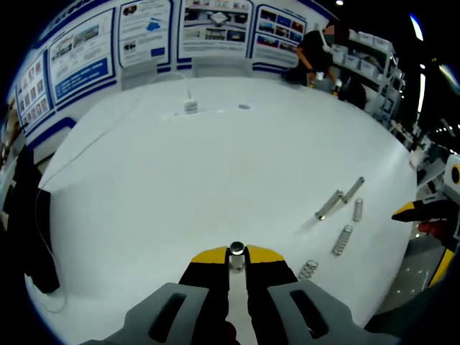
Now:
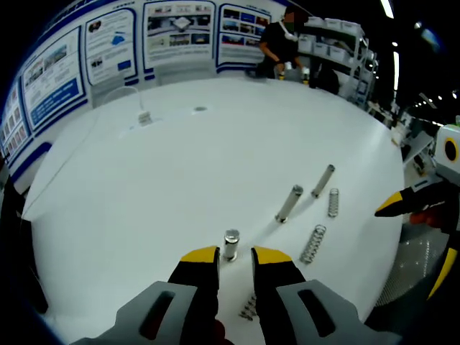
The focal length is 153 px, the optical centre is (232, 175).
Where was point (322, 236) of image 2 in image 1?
[349, 235]
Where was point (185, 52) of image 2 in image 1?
[220, 47]
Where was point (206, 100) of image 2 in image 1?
[249, 98]
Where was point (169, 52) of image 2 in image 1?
[204, 45]
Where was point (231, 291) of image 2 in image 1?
hidden
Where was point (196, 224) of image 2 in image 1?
[252, 212]
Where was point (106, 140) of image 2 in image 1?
[148, 122]
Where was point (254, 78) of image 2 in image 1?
[289, 84]
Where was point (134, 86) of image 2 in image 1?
[166, 74]
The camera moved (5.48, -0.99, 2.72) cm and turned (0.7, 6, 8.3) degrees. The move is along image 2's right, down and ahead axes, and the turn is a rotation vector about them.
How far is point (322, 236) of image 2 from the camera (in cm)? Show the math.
In image 1: (349, 235)
Lens distortion: too large to triangulate
Depth: about 15.6 cm
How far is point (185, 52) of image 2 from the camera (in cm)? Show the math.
In image 1: (220, 47)
Lens distortion: too large to triangulate
Depth: about 142.4 cm
